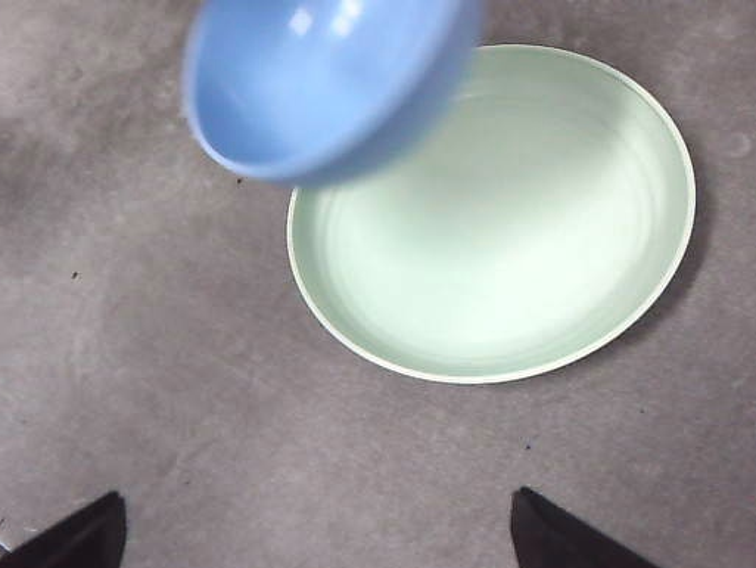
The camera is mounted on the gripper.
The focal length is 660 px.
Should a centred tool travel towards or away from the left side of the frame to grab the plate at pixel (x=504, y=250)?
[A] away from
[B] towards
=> [A] away from
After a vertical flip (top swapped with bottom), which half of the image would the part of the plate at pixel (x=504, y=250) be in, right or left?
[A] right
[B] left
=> [A] right
